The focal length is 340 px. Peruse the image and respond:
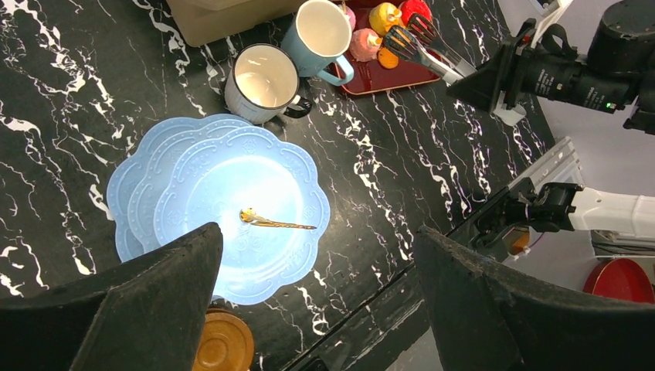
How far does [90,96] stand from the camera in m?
0.43

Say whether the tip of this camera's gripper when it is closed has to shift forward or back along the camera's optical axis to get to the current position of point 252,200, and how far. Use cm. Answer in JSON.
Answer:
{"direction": "forward", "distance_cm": 15.6}

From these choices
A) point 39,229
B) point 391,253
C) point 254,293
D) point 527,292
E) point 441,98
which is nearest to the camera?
point 527,292

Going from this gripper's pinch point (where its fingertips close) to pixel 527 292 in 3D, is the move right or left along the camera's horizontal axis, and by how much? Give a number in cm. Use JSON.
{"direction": "right", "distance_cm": 4.8}

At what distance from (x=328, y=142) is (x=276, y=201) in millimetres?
279

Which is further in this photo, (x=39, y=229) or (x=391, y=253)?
(x=391, y=253)

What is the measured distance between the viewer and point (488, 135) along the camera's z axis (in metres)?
0.73

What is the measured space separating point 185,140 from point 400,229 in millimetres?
435

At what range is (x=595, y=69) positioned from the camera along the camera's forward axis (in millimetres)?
369

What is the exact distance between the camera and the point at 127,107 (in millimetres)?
451

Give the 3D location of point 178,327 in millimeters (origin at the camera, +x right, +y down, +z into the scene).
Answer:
(-45, 44, 104)

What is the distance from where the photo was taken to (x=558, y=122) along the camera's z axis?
0.83m

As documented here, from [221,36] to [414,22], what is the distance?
1.165ft

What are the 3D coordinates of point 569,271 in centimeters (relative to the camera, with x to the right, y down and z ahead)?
(60.8, 20.3, 80.9)

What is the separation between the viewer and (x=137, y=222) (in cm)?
29.8

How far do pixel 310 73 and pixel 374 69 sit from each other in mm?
151

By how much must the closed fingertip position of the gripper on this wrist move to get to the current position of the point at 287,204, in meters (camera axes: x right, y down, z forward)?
(-0.029, -0.003, 0.165)

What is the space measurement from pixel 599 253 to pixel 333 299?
2.520 feet

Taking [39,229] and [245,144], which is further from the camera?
[39,229]

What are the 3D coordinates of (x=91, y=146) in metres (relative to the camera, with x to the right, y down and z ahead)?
(-0.300, -0.055, 0.432)

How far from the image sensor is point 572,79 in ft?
1.30

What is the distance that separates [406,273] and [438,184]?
0.610ft

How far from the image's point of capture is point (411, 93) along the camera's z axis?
648mm

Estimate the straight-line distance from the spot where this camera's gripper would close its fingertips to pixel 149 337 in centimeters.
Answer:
7.9

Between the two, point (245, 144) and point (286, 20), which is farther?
point (286, 20)

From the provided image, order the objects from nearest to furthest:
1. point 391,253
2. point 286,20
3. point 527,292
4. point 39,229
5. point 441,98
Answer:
point 527,292, point 39,229, point 286,20, point 391,253, point 441,98

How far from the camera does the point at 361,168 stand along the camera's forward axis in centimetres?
59.4
